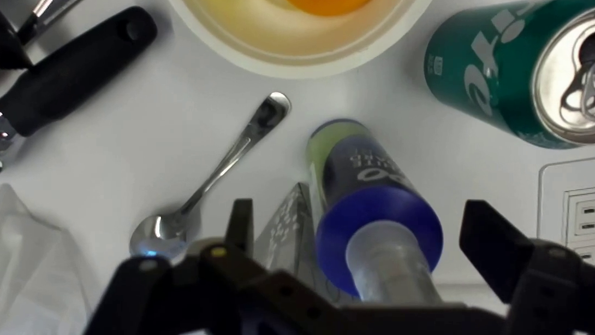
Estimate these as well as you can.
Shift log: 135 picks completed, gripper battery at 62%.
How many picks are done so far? 135 picks
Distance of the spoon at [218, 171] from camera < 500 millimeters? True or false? True.
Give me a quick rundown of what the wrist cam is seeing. A white work surface with assorted kitchen-type items, including a metal spoon, a bowl, a drink can and a black-handled tool. A tube-like container sits near the dark gripper fingers, with crumpled white material off to the left and a power outlet on the right.
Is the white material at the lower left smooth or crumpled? It's crumpled.
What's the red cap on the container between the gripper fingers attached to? The cap is blue, not red; it's on a tube-like container.
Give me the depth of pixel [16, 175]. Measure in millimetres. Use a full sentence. The distance between the camera and pixel [16, 175] comes out to 297 millimeters.
